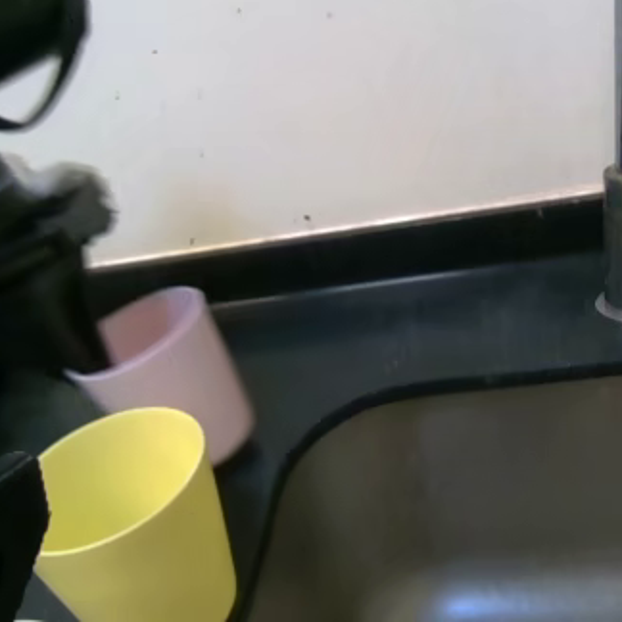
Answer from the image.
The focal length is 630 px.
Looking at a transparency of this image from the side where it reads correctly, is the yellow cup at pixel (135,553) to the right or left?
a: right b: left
b
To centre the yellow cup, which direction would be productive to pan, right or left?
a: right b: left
b
